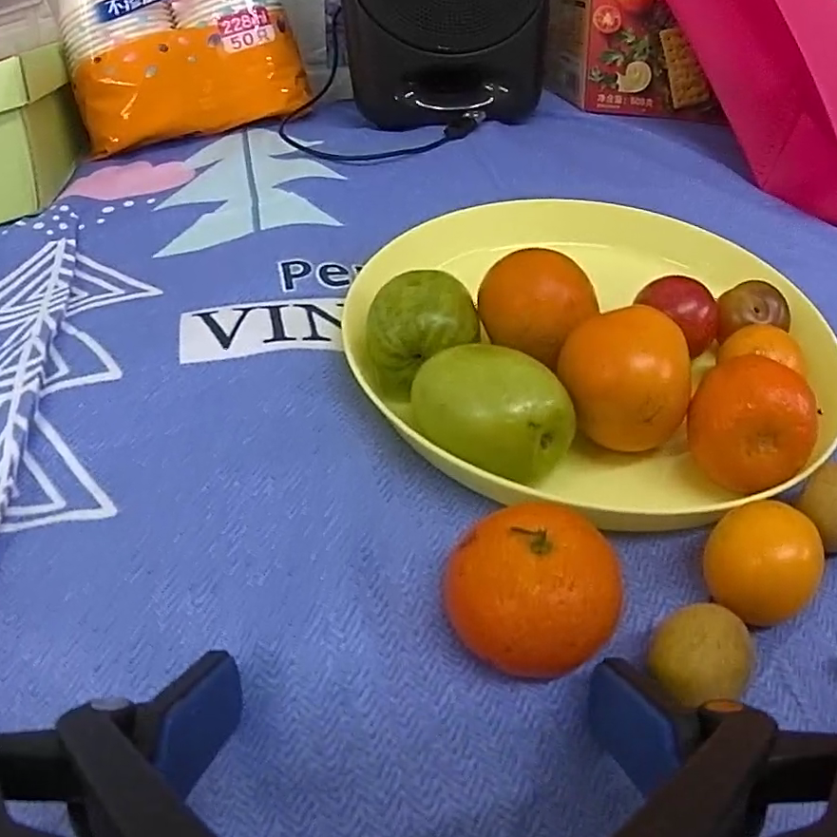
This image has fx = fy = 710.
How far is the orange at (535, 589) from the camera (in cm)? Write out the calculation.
True size ≈ 4.0 cm
Edge pixels: (470, 655), (596, 529)
Apparent size = √((596 - 470)² + (655 - 529)²) = 178 px
Depth = focal length × true size / apparent size = 710 × 4.0 / 178 = 16.0 cm
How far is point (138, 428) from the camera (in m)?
0.214
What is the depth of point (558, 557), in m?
0.150
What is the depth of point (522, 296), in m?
0.212
